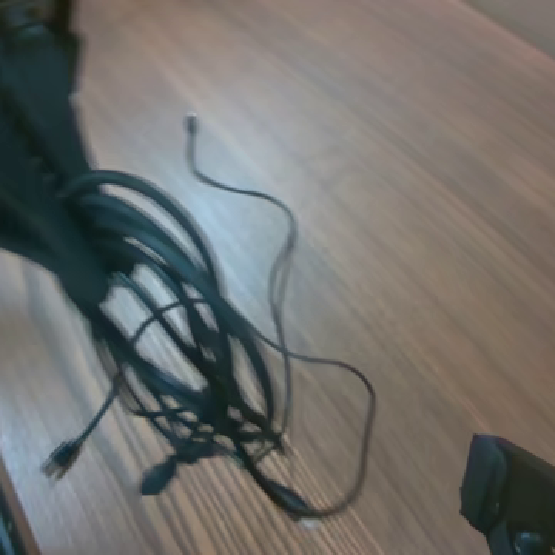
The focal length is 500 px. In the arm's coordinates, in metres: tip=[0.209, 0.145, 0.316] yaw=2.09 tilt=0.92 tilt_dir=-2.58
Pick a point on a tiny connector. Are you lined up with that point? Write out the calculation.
Tiny connector: at (63, 455)
Where the gripper would land, going straight down: (262, 521)
Error right in the picture ≈ -0.169 m
Error up in the picture ≈ 0.051 m
Picture right, in the arm's axes = (cos(yaw), sin(yaw)) = (cos(2.09), sin(2.09)) = (-0.496, 0.868)
Picture up, in the arm's axes = (-sin(yaw), cos(yaw)) = (-0.868, -0.496)
Move = error right × picture right + error up × picture up = -0.169 × (-0.496, 0.868) + 0.051 × (-0.868, -0.496) = (0.040, -0.172) m
Target = tip + move = (0.209, 0.145) + (0.040, -0.172) = (0.249, -0.027) m
Distance to move = √(0.040² + (-0.172)²) = 0.177 m
Lined up (within 0.02 m)? 0.177 ≥ 0.02, so no
